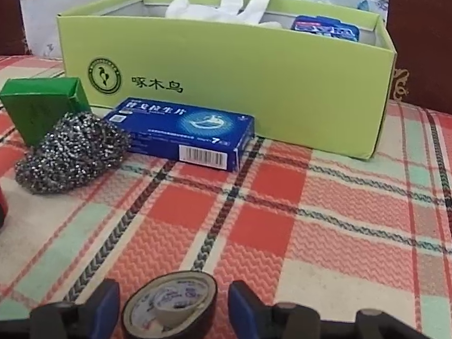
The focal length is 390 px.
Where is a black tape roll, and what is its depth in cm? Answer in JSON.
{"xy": [169, 315], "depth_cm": 13.1}
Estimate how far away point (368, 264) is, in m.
0.192
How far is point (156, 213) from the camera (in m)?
0.230
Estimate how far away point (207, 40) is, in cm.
26.7
